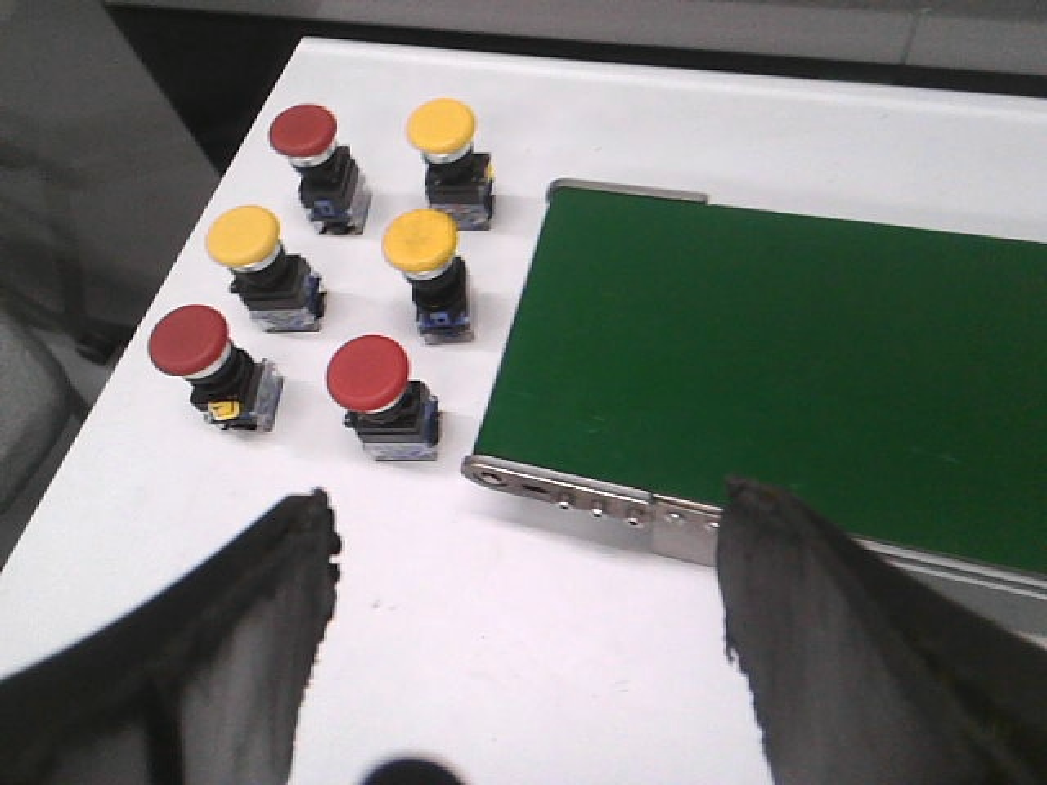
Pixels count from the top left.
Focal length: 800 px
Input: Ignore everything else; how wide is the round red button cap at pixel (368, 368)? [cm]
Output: Just about 3.6 centimeters.
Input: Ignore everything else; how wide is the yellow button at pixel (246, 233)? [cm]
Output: Just about 3.7 centimeters.
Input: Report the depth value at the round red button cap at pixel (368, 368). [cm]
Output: Its depth is about 35.6 centimeters.
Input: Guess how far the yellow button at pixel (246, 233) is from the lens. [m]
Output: The depth is 0.406 meters.
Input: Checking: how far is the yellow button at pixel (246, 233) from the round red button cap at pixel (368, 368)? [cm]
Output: They're about 11.0 centimeters apart.
